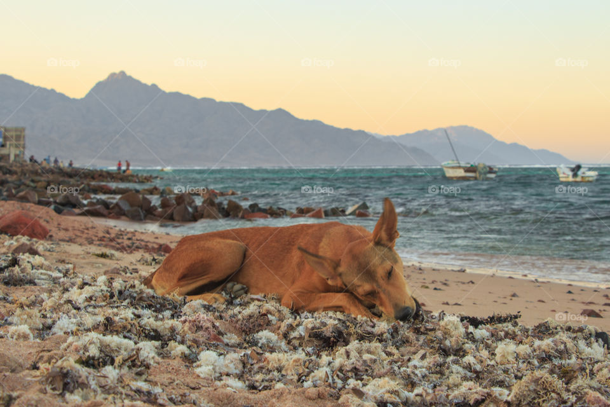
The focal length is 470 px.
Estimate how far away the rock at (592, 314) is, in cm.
634.0
